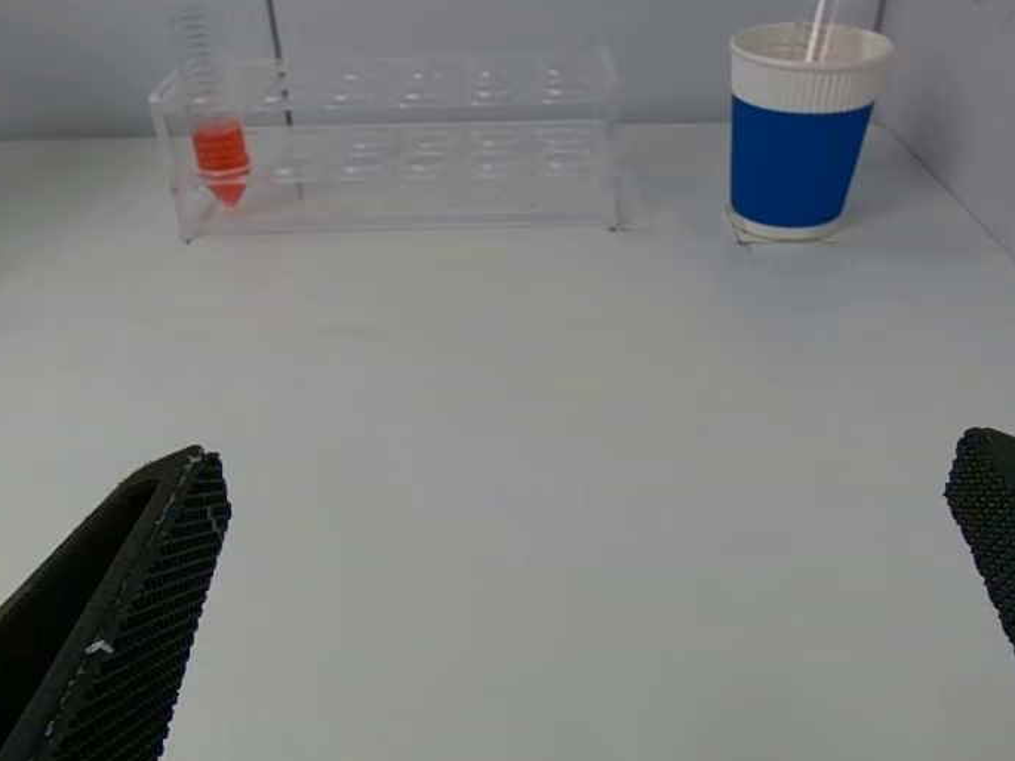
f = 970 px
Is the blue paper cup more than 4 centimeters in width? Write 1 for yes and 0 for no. 1
